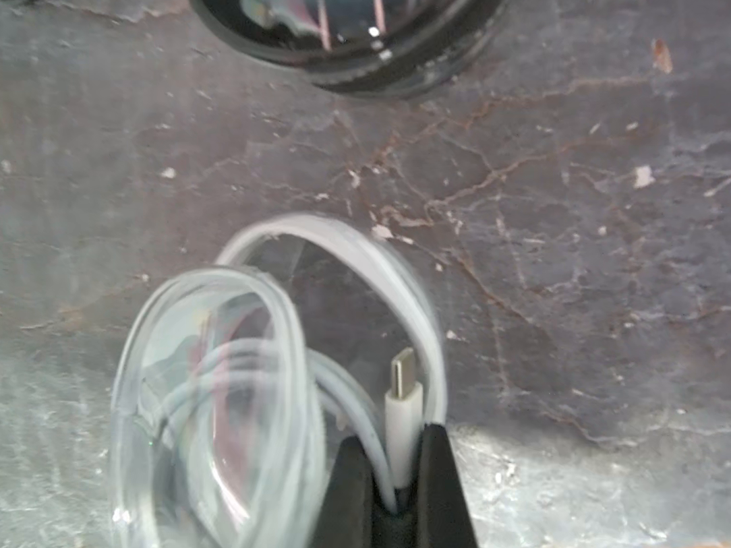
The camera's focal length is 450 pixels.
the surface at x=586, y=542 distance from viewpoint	13 centimetres
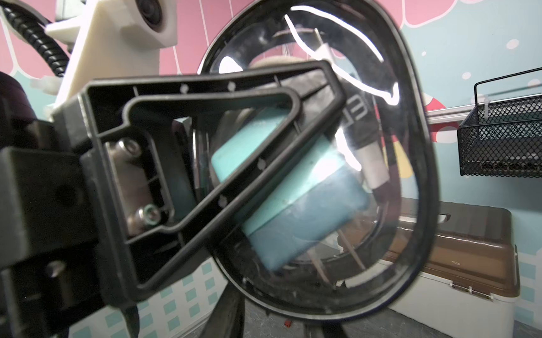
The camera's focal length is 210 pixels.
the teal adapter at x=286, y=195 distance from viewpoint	7 centimetres
